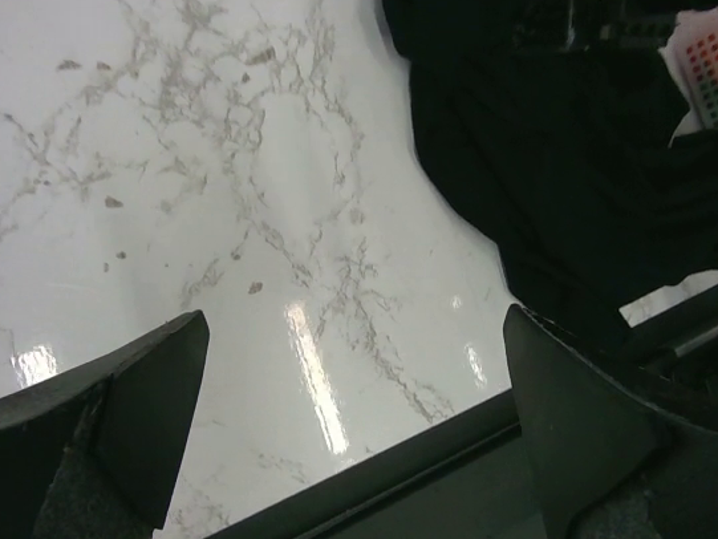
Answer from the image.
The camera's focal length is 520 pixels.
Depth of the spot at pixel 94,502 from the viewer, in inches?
3.4 in.

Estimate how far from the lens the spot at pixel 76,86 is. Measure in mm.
322 mm.

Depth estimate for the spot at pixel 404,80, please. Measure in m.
0.419 m.

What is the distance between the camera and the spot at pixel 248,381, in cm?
34.5 cm.

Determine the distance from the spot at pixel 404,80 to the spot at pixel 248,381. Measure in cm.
26.4 cm.

